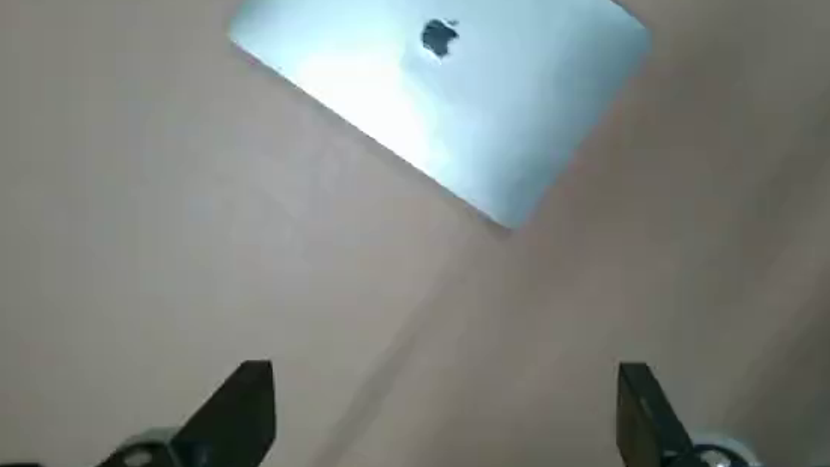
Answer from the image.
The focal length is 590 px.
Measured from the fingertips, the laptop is 39.1 cm away.
